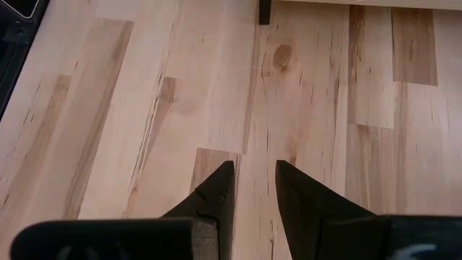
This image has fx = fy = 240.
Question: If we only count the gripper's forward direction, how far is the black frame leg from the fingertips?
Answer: Estimated 170 millimetres.

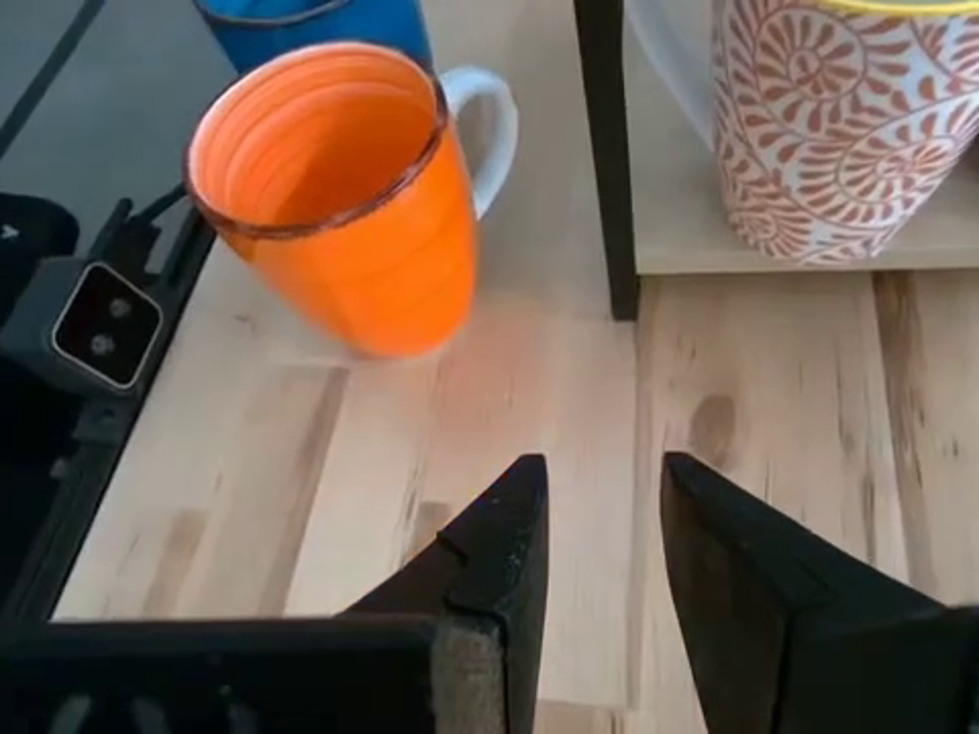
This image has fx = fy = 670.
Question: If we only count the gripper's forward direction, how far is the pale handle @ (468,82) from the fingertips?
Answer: Estimated 171 millimetres.

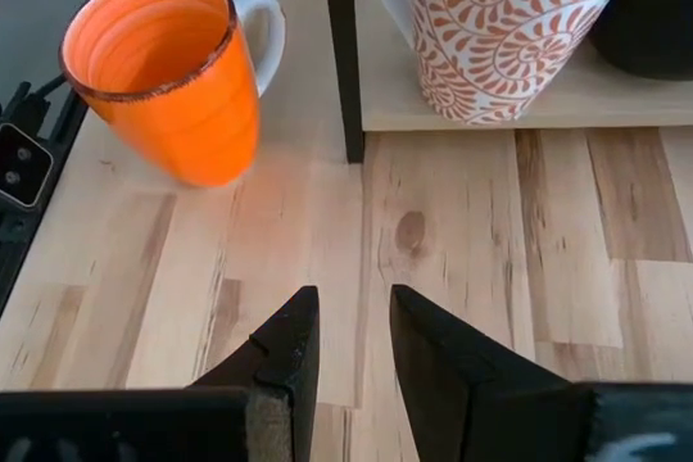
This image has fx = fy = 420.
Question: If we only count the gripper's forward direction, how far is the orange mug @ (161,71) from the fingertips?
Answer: Estimated 177 millimetres.

